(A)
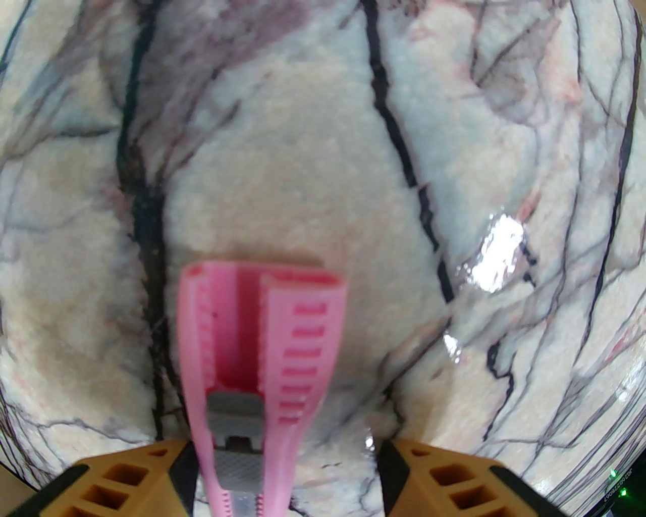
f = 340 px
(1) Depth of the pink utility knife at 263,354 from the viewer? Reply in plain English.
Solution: Approximately 68 mm.
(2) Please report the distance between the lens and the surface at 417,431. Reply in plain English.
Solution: I'd estimate 88 mm.
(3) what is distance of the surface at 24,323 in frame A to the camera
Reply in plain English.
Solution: I'd estimate 87 mm.
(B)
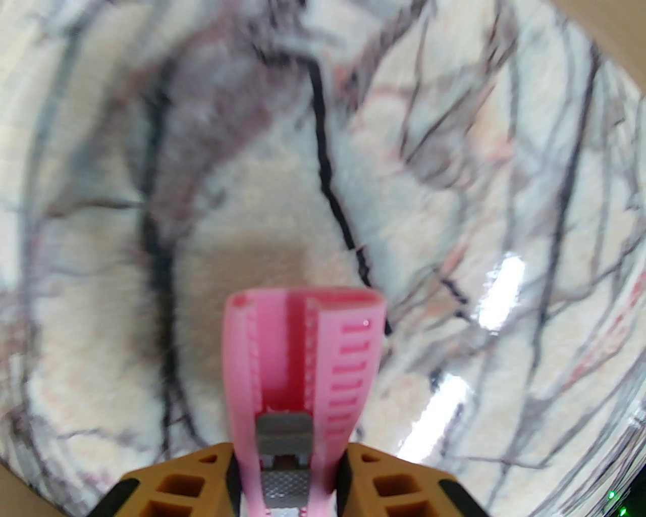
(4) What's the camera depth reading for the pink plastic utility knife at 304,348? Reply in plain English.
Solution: About 69 mm.
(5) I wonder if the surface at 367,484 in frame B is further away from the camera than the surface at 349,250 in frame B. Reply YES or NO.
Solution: NO
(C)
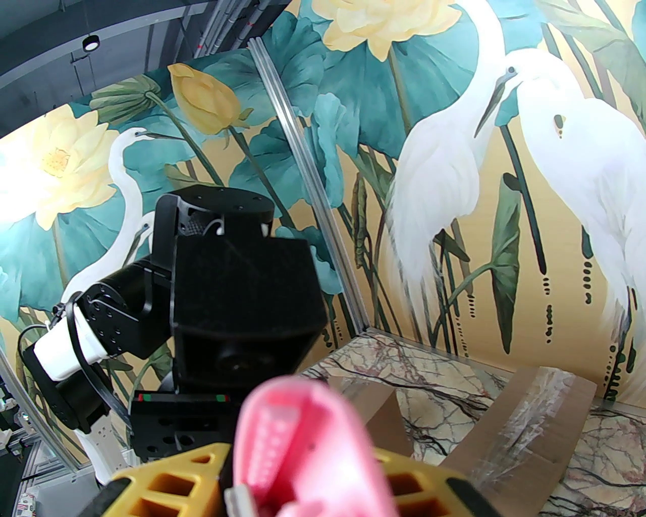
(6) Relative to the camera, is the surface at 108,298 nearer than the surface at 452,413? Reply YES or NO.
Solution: YES
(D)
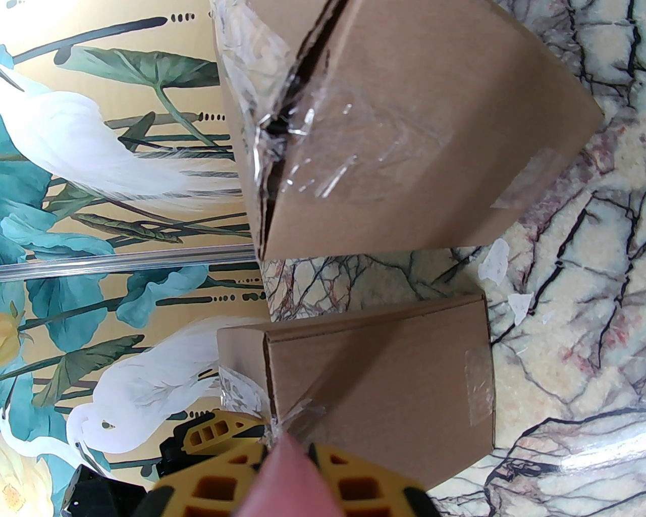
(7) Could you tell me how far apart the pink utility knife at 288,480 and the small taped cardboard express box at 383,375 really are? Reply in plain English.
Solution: Around 125 mm.
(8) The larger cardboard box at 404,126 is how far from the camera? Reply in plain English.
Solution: Somewhere near 96 mm.
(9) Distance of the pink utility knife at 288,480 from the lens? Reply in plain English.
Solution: That's 60 mm.
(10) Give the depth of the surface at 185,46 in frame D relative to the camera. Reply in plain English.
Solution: 384 mm, roughly.
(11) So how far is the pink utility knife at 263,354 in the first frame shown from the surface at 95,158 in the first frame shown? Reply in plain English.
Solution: Somewhere around 61 mm.
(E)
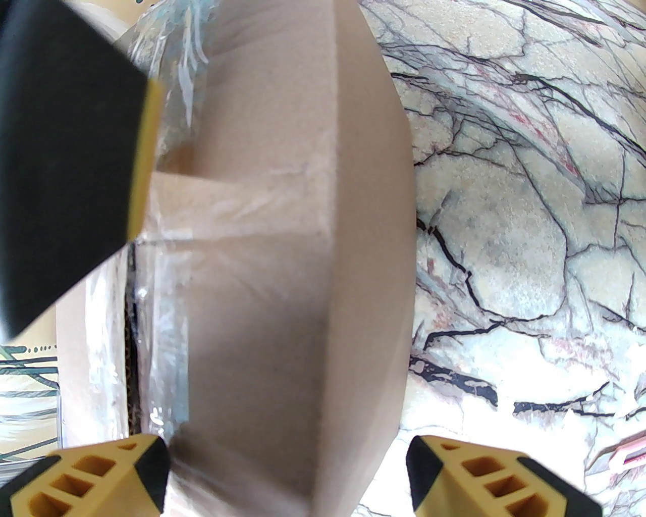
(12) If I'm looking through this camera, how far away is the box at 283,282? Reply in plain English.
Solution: Approximately 76 mm.
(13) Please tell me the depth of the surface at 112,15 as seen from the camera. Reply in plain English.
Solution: Estimated at 340 mm.
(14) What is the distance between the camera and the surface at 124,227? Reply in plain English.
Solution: It's roughly 62 mm from the lens.
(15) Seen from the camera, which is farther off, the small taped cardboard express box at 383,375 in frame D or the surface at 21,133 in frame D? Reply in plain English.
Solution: The surface at 21,133 in frame D is more distant.
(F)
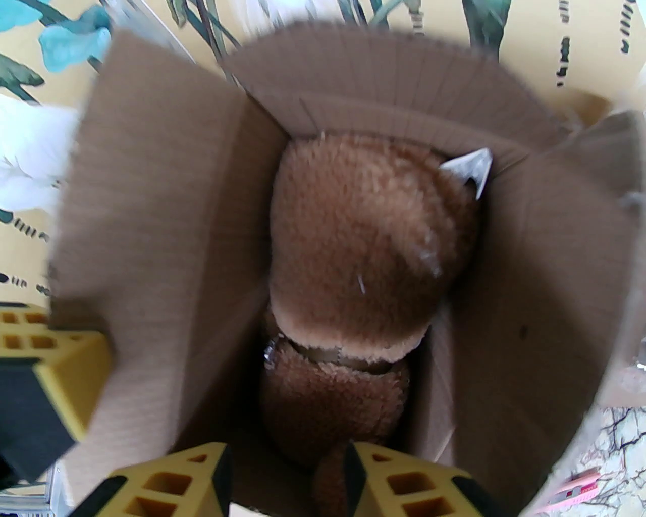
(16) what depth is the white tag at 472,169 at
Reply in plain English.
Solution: That's 124 mm.
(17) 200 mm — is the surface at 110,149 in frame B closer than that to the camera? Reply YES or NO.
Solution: YES
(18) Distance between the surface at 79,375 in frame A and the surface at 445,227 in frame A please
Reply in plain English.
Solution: Best guess: 115 mm.
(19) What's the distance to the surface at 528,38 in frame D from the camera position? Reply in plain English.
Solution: 66 mm.
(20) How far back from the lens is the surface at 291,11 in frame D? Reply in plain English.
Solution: Its depth is about 73 mm.
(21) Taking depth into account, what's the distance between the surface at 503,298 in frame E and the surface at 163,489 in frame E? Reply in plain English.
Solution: Around 208 mm, point to point.
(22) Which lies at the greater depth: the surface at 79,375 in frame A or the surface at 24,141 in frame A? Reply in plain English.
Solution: I think the surface at 79,375 in frame A.
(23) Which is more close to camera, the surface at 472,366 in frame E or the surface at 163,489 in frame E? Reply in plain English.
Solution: Pretty sure it's the surface at 163,489 in frame E.
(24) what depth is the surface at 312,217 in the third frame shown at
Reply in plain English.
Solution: 964 mm.
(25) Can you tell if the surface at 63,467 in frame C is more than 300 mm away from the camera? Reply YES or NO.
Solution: YES
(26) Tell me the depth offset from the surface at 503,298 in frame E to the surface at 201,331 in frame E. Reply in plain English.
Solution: Approximately -99 mm.
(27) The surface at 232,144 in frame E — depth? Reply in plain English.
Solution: Its depth is about 81 mm.
